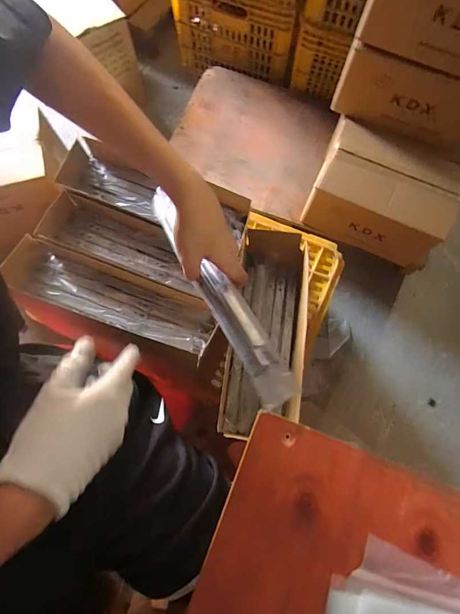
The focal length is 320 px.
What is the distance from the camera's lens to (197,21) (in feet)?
3.356

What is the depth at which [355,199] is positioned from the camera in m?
0.759

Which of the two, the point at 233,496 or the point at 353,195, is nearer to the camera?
the point at 233,496

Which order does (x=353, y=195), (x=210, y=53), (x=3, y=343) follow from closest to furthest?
(x=3, y=343) → (x=353, y=195) → (x=210, y=53)

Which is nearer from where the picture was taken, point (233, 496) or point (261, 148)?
point (233, 496)

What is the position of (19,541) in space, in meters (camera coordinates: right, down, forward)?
(-0.159, 0.177, 0.249)

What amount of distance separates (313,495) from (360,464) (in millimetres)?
48

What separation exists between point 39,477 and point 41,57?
0.319m

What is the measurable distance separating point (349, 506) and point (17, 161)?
3.126 ft

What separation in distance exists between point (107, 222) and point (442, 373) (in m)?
0.970

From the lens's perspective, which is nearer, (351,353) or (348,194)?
(348,194)

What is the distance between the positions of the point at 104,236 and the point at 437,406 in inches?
37.49

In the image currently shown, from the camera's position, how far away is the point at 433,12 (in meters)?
0.528

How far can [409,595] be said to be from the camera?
0.801 ft

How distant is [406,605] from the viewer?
245 millimetres

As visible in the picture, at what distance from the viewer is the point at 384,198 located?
75.2 cm

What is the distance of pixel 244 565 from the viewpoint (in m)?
0.258

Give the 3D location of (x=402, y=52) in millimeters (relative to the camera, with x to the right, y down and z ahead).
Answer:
(328, -482, 601)

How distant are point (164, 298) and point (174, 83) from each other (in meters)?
1.063

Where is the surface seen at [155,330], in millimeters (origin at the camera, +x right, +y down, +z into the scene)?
(-118, 36, 514)

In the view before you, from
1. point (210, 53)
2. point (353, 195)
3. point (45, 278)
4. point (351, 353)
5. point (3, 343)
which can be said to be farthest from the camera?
point (210, 53)

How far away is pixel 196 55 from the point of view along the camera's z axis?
1144mm

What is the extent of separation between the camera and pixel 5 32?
0.736ft
